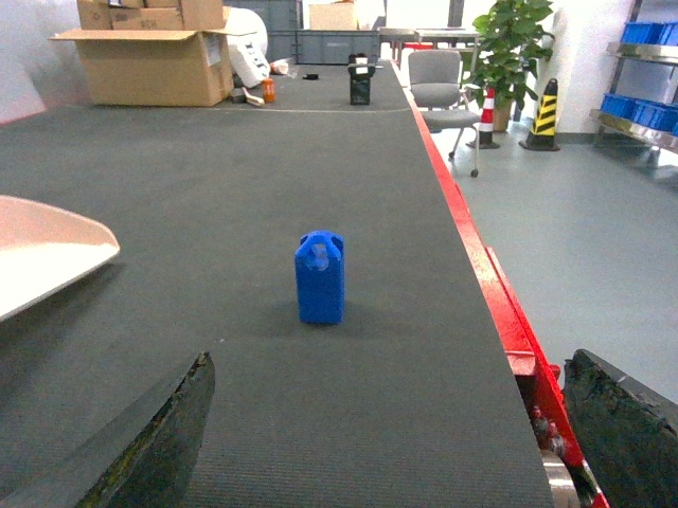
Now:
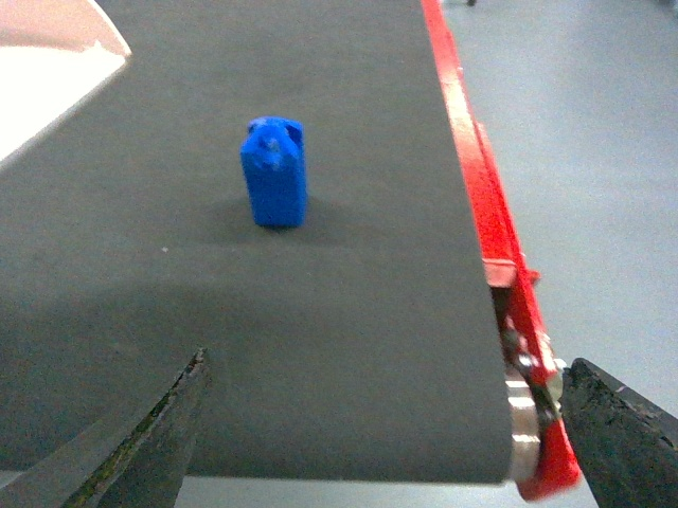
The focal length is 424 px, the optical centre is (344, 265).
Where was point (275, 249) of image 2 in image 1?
[318, 340]
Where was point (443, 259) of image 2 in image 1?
[468, 349]
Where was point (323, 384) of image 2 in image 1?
[364, 453]
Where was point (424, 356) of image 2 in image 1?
[458, 429]
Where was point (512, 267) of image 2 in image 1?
[533, 357]
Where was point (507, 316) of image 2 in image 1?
[535, 406]
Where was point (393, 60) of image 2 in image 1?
[412, 204]
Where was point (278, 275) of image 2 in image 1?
[320, 361]
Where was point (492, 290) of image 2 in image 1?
[516, 377]
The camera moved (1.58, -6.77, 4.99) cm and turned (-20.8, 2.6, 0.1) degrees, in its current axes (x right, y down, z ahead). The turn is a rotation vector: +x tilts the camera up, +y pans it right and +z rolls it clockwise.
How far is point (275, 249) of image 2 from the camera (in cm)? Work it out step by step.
Same point in image 1: (318, 340)
Lens distortion: small
Corrected for the turn = (318, 340) rotated by (20.8, -2.6, -0.1) degrees = (298, 184)
Disparity in y = 184 - 249 = -65 px
Pixels from centre = 184 - 265 = -81 px
Depth = (focal length × move down - pixels from centre × move ahead) / disparity = (424 × (-6.77) - (-81) × 4.99) / (-65) = (-2870.48 - (-404.19)) / (-65) = -2466.29 / (-65) = 37.9 cm
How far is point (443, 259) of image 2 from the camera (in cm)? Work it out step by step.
Same point in image 1: (468, 349)
Lens distortion: small
Corrected for the turn = (468, 349) rotated by (20.8, -2.6, -0.1) degrees = (447, 193)
Disparity in y = 193 - 259 = -66 px
Pixels from centre = 193 - 265 = -72 px
Depth = (focal length × move down - pixels from centre × move ahead) / disparity = (424 × (-6.77) - (-72) × 4.99) / (-66) = (-2870.48 - (-359.28)) / (-66) = -2511.2 / (-66) = 38.0 cm
